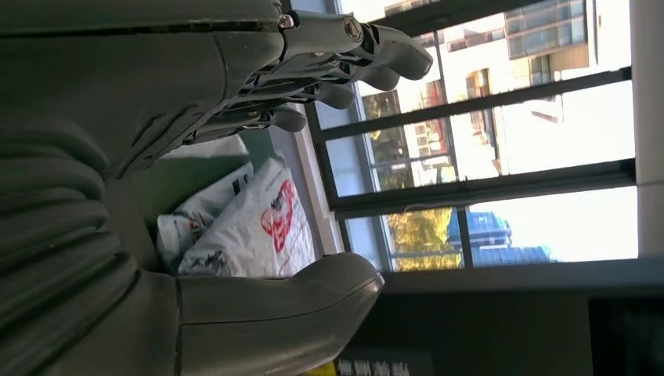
what depth is point (110, 203) at
Options: 118.2 cm | 31.7 cm | 61.3 cm | 16.5 cm
31.7 cm

